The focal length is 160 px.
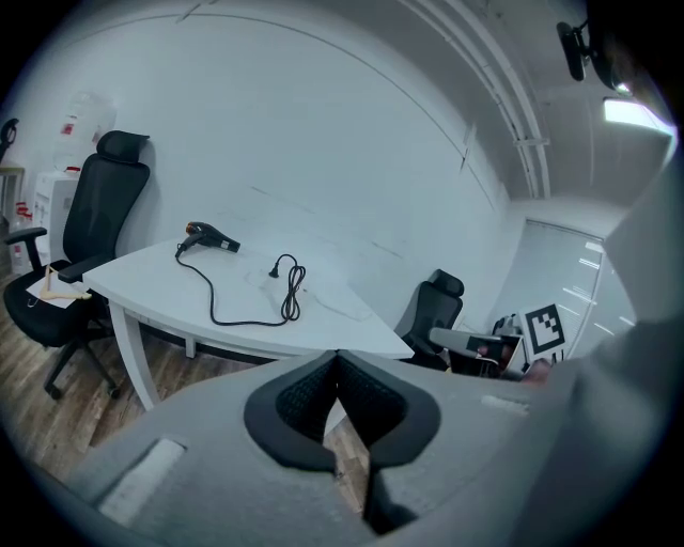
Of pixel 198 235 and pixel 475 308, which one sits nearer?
pixel 198 235

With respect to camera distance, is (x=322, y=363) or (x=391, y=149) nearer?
(x=322, y=363)

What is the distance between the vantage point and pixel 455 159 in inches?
40.62

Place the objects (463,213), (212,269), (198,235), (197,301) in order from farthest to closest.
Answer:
(463,213), (198,235), (212,269), (197,301)

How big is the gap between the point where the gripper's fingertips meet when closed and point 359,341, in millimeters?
350

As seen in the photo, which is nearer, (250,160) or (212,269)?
(212,269)

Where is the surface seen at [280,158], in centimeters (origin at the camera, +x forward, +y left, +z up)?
(66.3, 29.4, 55.0)

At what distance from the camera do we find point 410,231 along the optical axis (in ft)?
3.49

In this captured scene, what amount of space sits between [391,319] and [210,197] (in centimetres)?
144.4

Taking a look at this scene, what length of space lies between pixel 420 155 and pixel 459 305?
4.262 feet

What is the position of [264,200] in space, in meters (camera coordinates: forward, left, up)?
(0.701, 0.370, 0.346)

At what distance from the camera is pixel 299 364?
0.08 metres

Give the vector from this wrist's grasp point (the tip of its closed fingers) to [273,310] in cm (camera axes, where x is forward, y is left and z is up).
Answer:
(27.8, 18.1, -4.5)

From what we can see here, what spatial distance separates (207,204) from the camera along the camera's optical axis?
0.61m

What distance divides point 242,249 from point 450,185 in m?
1.55

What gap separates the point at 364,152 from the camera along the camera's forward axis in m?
0.79

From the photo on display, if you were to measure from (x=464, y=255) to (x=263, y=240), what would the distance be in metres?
1.76

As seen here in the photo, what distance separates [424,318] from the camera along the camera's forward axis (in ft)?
4.02

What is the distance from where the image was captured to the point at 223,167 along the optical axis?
0.58 m

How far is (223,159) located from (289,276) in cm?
69.8

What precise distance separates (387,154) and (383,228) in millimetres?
464

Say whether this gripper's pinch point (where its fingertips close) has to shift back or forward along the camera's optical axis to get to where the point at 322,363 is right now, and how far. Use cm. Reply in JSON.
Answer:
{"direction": "back", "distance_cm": 2.2}

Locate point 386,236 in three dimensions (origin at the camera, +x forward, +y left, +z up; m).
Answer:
(1.003, -0.290, 0.226)

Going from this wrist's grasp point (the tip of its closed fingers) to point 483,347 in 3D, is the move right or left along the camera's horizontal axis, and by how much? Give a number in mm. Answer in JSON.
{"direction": "right", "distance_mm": 173}

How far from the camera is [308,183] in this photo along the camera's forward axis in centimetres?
74.7

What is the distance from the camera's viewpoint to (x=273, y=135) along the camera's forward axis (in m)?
0.61

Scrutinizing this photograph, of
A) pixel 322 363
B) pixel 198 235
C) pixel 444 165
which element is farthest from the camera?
pixel 444 165
